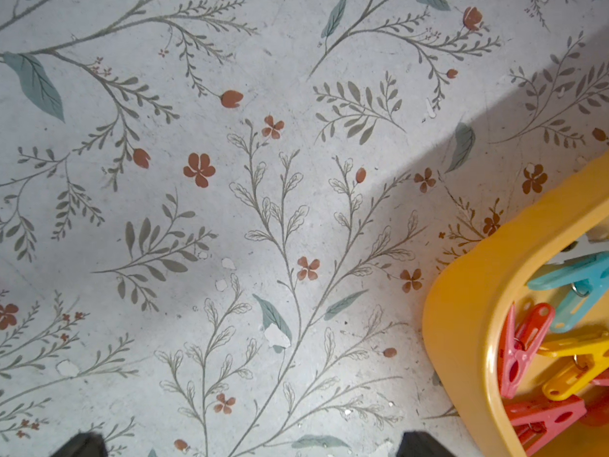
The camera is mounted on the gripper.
Question: Where would the teal clothespin at pixel (594,273) land, bottom or top, once the image is given a quarter-turn clockwise?
A. bottom
B. top
Answer: A

Question: Trimming the image from the bottom edge upward, which of the teal clothespin at pixel (594,273) or the yellow clothespin at pixel (598,348) stays visible longer?
A. the teal clothespin
B. the yellow clothespin
Answer: A

Question: If the robot grabbed at the view's centre and missed the teal clothespin at pixel (594,273), on which side of the teal clothespin at pixel (594,273) did that attempt land, left or right?
A. right
B. left
Answer: B

Question: If the image is split into two equal columns numbered 0 and 1 from the right, which holds the yellow clothespin at pixel (598,348), column 1 or column 0?
A. column 1
B. column 0
Answer: B

Question: Would a gripper nudging the red clothespin at pixel (520,342) straight to the image's closest side edge push it right or left?
A. left
B. right
Answer: B

